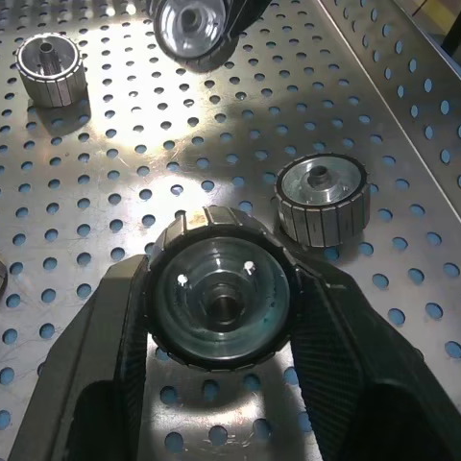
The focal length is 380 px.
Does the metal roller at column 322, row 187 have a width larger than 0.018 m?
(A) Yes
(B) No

A

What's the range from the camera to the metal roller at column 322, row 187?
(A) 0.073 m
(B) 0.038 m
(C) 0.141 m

C

